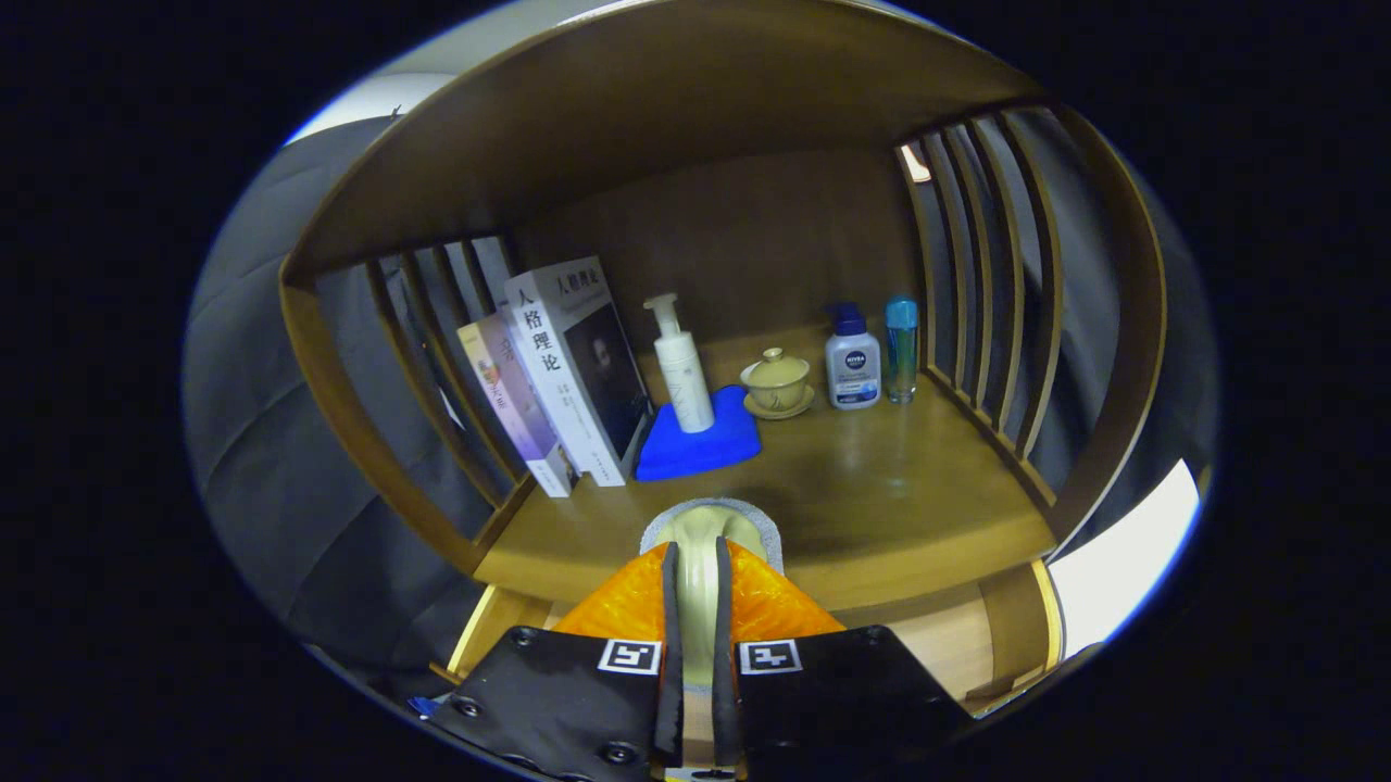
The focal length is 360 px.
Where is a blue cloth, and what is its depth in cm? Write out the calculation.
Location: (678, 454)
Edges: (642, 451), (753, 418)
Span in the image = √((753 - 642)² + (451 - 418)²) = 116 px
Real span ≈ 13.0 cm
Depth = focal length · real span / span in the image = 360 · 13.0 / 116 = 40.3 cm
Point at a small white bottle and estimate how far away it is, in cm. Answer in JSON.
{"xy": [852, 349], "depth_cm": 35.5}
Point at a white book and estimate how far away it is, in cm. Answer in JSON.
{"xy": [572, 340], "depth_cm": 31.2}
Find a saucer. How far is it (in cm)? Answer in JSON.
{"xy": [809, 394], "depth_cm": 42.0}
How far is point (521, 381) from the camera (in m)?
0.32
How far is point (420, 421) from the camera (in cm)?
64.9
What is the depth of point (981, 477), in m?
0.24
